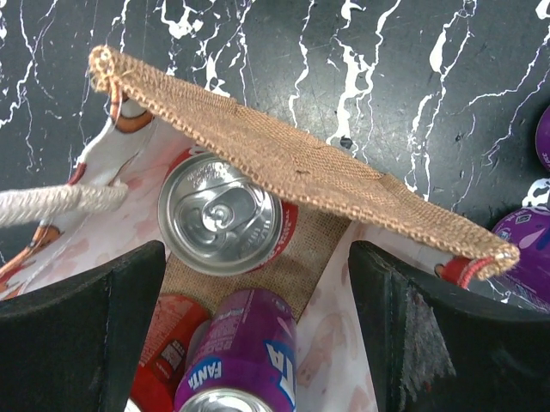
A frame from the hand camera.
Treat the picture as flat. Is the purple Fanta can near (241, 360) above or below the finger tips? Below.
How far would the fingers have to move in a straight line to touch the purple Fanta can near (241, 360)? 6 cm.
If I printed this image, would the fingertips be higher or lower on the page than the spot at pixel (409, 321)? Higher.
